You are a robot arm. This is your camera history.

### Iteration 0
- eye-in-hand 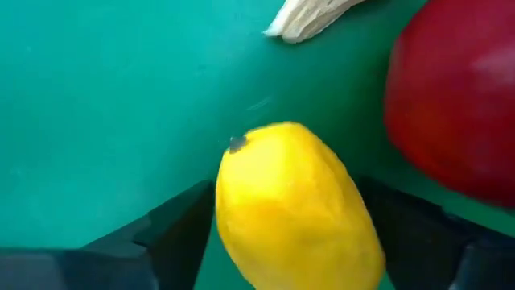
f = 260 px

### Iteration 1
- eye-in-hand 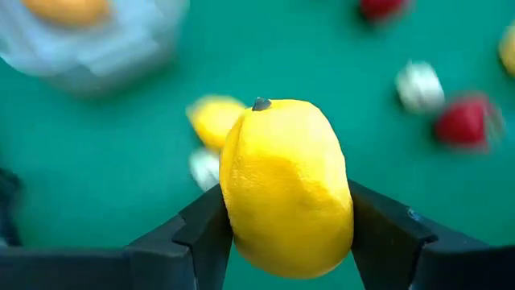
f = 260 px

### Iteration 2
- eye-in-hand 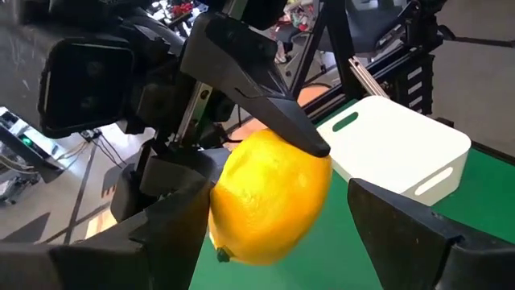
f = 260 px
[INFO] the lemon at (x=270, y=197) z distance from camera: 99 mm
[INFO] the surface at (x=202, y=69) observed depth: 123 mm
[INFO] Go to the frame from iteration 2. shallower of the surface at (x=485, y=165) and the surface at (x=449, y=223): the surface at (x=449, y=223)
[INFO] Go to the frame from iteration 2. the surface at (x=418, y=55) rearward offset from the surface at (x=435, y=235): 581 mm
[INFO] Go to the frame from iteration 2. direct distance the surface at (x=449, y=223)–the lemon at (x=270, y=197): 55 mm
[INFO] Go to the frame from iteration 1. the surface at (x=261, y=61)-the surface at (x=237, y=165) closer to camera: the surface at (x=237, y=165)
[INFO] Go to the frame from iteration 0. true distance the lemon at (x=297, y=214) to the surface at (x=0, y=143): 147 mm
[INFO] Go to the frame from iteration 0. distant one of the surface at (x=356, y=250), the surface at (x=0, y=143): the surface at (x=0, y=143)
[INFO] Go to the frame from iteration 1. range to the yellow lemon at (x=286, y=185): 77 mm
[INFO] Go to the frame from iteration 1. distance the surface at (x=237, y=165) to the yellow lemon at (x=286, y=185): 17 mm
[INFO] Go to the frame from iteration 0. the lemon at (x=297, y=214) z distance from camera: 77 mm
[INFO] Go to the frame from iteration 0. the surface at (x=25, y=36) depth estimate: 109 mm
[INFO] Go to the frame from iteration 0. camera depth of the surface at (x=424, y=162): 70 mm
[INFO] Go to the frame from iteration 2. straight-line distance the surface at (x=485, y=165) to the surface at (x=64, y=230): 2829 mm
